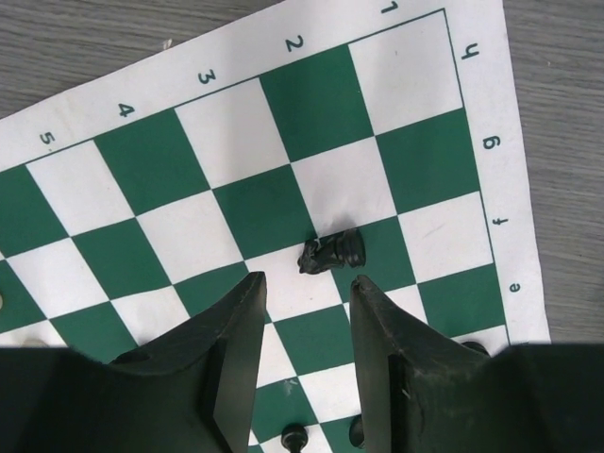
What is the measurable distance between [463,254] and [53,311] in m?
0.206

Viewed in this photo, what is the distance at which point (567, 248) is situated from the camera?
18.4 centimetres

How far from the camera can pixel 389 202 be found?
0.180m

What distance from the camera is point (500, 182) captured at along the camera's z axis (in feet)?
0.569

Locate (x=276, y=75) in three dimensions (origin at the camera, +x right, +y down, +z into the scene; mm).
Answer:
(-10, -60, 162)

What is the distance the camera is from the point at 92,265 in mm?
199

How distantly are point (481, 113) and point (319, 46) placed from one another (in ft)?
0.231

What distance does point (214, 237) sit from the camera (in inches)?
7.48

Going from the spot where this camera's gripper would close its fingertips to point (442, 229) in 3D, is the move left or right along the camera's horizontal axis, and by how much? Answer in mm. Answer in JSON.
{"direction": "right", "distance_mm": 62}

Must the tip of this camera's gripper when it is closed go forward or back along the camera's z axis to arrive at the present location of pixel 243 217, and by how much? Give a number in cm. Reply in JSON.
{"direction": "forward", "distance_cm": 3.7}

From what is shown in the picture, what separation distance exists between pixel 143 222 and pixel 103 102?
0.175 ft

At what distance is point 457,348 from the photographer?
7.8 cm

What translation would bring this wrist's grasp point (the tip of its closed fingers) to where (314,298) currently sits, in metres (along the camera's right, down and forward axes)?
(0.005, 0.015, 0.051)

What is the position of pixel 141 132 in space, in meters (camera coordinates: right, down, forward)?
(-0.067, -0.039, 0.173)

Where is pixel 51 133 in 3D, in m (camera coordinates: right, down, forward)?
(-0.106, -0.039, 0.175)

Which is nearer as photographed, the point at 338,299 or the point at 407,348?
the point at 407,348

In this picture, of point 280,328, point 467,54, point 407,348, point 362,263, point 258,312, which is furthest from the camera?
point 280,328

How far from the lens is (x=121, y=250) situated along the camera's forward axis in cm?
19.5

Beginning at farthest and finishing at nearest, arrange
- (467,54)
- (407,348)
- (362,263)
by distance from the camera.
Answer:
1. (362,263)
2. (467,54)
3. (407,348)

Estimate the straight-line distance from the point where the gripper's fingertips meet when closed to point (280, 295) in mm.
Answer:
54

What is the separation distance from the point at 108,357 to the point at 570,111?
0.820ft

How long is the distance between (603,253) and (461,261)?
0.066 meters

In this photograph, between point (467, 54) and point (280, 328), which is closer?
point (467, 54)

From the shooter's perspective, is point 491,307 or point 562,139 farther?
point 491,307

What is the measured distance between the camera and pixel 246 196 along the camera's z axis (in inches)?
7.16

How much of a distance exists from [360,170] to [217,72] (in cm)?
7.0

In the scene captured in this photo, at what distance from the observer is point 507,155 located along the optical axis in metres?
0.169
